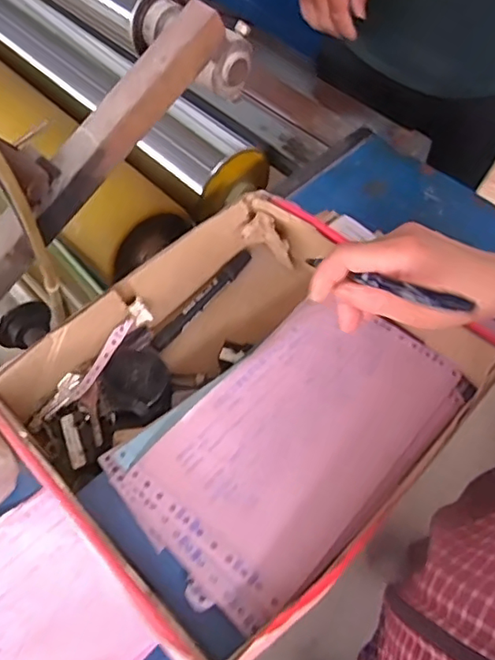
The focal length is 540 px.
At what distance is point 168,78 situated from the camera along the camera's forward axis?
42.5 centimetres

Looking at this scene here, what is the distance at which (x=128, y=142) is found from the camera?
42.9 centimetres

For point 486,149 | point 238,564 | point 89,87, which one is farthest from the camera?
point 486,149

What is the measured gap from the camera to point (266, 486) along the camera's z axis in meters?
0.377

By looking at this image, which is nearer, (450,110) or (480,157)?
(450,110)

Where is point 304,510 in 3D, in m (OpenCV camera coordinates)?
(0.040, 0.126, 0.374)

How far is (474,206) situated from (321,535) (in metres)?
0.402

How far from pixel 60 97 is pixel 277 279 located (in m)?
0.540

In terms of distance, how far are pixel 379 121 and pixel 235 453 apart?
66.1 cm

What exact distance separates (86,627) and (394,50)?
88.1cm

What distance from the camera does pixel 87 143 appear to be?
42.4 centimetres

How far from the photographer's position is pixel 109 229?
675mm

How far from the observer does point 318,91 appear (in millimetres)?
867

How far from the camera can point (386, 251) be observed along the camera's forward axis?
1.077ft

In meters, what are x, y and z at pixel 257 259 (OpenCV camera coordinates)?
(0.010, -0.068, 0.530)

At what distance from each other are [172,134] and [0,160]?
0.459 metres

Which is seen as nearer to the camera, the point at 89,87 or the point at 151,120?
the point at 151,120

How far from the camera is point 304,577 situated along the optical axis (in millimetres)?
341

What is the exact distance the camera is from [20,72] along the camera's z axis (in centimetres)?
87.3

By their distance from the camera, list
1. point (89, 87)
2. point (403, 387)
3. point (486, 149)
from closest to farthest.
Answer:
point (403, 387)
point (89, 87)
point (486, 149)

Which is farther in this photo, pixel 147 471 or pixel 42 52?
pixel 42 52

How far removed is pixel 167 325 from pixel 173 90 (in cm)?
19.3

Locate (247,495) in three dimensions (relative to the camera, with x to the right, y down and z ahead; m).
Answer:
(0.000, 0.114, 0.371)
